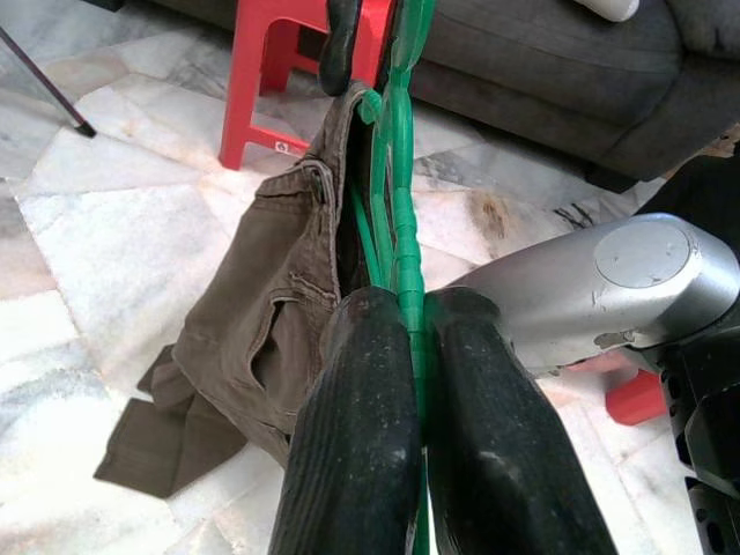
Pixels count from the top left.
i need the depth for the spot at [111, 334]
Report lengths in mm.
808 millimeters, roughly.
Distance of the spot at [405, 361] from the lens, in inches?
Maybe 2.6 inches.
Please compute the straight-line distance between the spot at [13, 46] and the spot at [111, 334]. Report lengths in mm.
Roughly 600 millimeters in a straight line.
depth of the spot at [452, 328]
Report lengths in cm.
About 7.2 centimeters.
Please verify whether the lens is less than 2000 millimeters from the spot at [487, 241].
yes
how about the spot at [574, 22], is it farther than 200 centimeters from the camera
no
